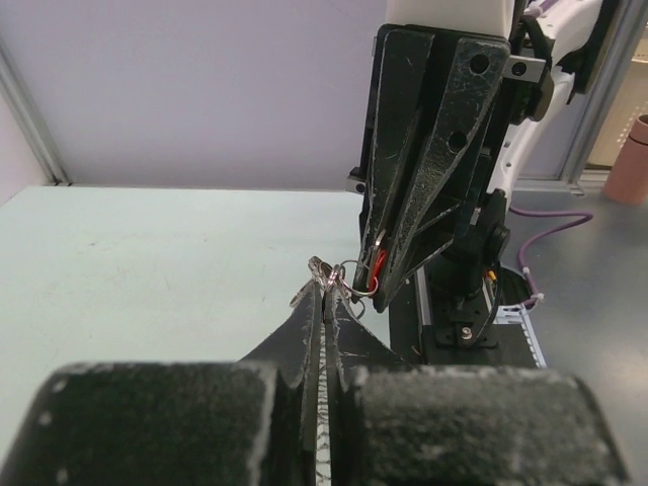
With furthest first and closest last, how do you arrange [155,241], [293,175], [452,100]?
[293,175] → [155,241] → [452,100]

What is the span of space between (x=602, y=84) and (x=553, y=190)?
18.3cm

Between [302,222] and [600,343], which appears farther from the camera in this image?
[302,222]

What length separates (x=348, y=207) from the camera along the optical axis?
0.688m

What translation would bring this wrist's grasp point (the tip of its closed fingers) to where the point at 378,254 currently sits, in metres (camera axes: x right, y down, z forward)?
(0.024, -0.014, 0.024)

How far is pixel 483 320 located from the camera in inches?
18.50

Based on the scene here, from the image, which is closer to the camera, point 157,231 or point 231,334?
point 231,334

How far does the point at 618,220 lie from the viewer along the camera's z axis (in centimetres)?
63.8

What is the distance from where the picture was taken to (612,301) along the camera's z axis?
50.2 centimetres

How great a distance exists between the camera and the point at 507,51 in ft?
0.534

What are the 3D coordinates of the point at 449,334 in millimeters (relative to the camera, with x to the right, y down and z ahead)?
(142, 103, 460)

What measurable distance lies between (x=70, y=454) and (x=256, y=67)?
0.730 meters

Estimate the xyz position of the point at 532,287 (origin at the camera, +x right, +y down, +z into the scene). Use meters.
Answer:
(0.270, 0.054, 0.518)

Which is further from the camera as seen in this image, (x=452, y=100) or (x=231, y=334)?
(x=231, y=334)

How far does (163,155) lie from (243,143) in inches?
6.80

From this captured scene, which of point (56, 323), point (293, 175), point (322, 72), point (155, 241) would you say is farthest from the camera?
point (293, 175)

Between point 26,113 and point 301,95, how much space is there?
1.753 feet

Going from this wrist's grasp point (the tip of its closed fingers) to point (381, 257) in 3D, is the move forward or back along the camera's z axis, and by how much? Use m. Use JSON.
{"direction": "forward", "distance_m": 0.024}

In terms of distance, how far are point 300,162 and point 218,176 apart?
17.7 centimetres

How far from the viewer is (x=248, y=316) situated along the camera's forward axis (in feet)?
1.642

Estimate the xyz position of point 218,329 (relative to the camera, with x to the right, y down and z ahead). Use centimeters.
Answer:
(-13.4, 10.3, 48.6)

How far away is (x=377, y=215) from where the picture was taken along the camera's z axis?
17.8cm

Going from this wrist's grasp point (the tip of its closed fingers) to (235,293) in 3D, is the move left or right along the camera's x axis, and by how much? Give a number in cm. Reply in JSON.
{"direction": "left", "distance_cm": 12.2}

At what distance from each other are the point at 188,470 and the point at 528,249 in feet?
2.097

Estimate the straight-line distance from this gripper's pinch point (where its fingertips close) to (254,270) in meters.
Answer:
0.431

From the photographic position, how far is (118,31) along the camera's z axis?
2.170 ft

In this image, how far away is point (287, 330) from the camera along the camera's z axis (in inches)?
3.93
